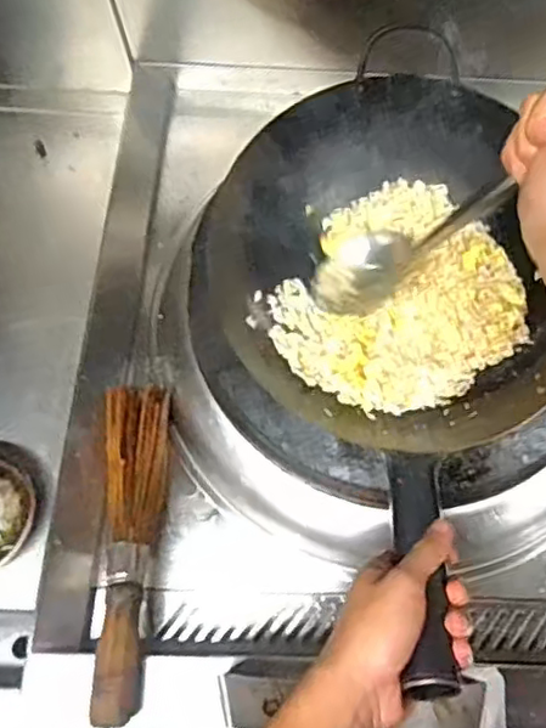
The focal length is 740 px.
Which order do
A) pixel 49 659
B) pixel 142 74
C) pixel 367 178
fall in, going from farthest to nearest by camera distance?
1. pixel 142 74
2. pixel 367 178
3. pixel 49 659

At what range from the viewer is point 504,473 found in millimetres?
574

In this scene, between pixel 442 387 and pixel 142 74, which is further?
pixel 142 74

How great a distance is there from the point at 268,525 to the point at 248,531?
0.018m

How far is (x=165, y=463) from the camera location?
2.237 feet

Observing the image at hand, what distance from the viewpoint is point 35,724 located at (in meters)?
0.615

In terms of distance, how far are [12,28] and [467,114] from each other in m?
0.966

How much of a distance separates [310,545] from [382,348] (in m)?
0.191

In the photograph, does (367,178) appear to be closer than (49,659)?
No

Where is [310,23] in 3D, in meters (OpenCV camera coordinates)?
(0.039, -0.342, 0.726)

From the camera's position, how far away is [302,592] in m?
0.659

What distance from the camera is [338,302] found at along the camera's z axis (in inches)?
26.42

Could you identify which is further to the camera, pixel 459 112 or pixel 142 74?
pixel 142 74

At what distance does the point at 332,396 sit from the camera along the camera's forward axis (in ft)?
2.021

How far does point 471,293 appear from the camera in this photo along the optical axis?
66.7cm

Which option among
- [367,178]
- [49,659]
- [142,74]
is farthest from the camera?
[142,74]

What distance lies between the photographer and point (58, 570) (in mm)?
650

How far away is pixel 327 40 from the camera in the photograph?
73.3 centimetres

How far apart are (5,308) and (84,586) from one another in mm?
333

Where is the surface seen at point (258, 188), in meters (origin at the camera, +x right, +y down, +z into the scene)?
(-0.011, -0.152, 0.635)

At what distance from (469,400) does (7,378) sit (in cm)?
48.3

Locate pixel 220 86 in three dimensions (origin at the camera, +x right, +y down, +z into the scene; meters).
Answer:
(-0.058, -0.319, 0.844)

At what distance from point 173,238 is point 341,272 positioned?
0.197 m
